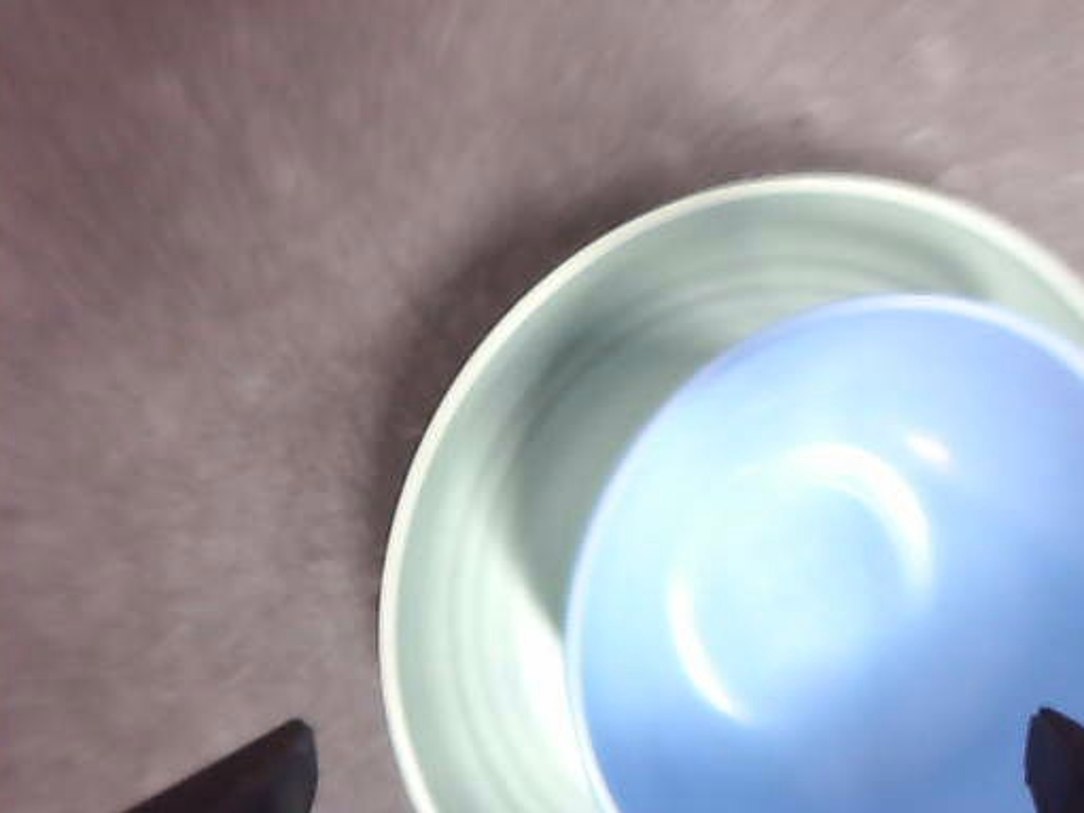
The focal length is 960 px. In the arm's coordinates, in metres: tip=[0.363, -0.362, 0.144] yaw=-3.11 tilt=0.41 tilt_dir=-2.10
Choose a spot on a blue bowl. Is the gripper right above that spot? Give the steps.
Blue bowl: pixel (898, 529)
Where the gripper would land: (600, 655)
Gap right in the picture ≈ 0.084 m
Gap up in the picture ≈ 0.022 m
Picture right, in the arm's axes = (cos(yaw), sin(yaw)) = (cos(-3.11), sin(-3.11)) = (-1.000, -0.032)
Picture up, in the arm's axes = (-sin(yaw), cos(yaw)) = (0.032, -1.000)
Move = gap right · picture right + gap up · picture up = 0.084 · (-1.000, -0.032) + 0.022 · (0.032, -1.000) = (-0.083, -0.025) m
Goal = tip + move = (0.363, -0.362) + (-0.083, -0.025) = (0.280, -0.387) m
Length of the move = √((-0.083)² + (-0.025)²) = 0.087 m
Lined up (within 0.02 m)? 0.087 ≥ 0.02, so no
